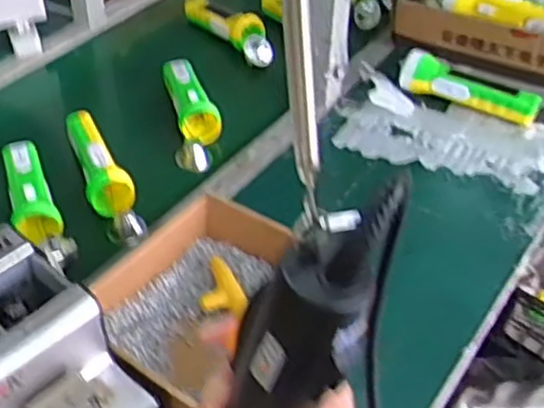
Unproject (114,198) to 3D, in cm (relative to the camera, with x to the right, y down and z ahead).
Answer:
(-18.0, -0.6, 75.8)

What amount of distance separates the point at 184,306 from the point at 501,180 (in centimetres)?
39.3

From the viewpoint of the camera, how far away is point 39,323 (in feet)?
1.521

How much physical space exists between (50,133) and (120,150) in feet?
0.421

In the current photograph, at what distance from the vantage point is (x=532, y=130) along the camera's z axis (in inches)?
34.78

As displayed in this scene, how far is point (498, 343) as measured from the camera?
121.7 cm

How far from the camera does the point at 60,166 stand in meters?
1.126

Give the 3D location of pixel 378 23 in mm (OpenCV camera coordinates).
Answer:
(158, -278, 1076)

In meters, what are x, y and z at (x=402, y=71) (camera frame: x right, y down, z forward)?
(0.168, -0.177, 0.939)

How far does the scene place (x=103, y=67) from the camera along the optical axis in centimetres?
115.5

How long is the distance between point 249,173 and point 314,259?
1.819 feet

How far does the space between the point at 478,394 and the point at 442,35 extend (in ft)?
2.021

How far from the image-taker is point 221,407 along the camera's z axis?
0.334 metres

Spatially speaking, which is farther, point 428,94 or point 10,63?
point 10,63

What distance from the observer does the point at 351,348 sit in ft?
1.171

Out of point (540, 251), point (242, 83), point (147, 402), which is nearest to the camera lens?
point (147, 402)

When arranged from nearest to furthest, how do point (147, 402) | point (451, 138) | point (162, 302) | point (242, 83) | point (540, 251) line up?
point (147, 402)
point (162, 302)
point (451, 138)
point (242, 83)
point (540, 251)

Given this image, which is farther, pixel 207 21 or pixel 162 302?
pixel 207 21

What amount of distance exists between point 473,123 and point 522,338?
1.506 ft

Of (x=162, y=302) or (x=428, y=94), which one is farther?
(x=428, y=94)

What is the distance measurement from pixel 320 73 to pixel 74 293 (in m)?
0.517

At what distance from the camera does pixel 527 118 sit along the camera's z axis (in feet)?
2.906

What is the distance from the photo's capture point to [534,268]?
3.963ft
